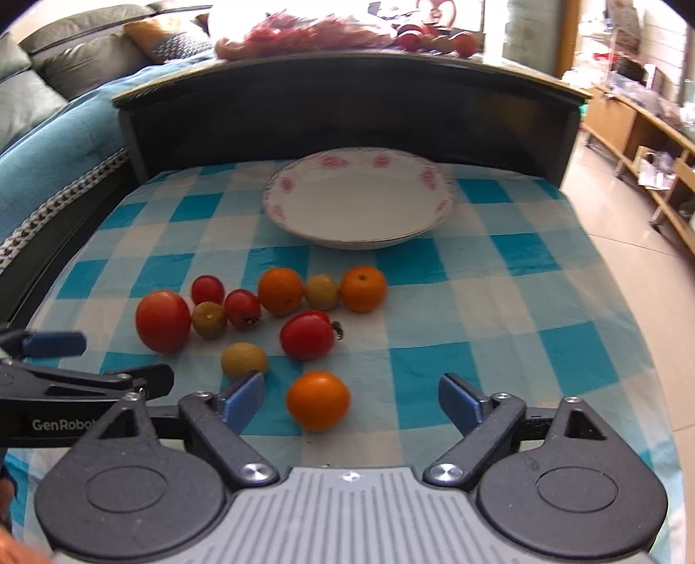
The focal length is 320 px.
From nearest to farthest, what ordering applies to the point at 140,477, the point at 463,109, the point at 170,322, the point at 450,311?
1. the point at 140,477
2. the point at 170,322
3. the point at 450,311
4. the point at 463,109

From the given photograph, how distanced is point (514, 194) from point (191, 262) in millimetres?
354

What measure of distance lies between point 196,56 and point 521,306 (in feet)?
3.05

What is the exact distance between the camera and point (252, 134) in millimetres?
365

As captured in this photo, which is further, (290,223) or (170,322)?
(290,223)

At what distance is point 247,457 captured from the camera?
0.199 ft

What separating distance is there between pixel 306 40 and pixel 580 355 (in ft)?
1.37

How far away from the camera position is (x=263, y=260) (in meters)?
0.27

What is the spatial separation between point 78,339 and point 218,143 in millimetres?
327

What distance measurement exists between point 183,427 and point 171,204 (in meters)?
0.35

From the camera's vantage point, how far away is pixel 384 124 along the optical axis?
0.34 meters

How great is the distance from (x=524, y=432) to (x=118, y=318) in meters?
0.29

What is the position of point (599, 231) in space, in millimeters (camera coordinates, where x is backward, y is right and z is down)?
(-750, 756, -214)

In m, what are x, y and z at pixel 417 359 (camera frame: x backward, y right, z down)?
(-0.202, 0.043, 0.036)

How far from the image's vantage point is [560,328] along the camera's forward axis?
8.05 inches

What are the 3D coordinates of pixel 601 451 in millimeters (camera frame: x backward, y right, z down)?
(-50, 57, 34)

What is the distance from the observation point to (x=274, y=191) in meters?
0.29

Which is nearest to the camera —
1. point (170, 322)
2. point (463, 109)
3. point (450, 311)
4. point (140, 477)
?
point (140, 477)

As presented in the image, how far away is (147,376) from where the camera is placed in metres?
0.14

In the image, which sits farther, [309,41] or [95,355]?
[309,41]

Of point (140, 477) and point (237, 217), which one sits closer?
point (140, 477)

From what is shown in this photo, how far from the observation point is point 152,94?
0.30 m

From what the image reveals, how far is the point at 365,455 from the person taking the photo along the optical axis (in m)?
0.16
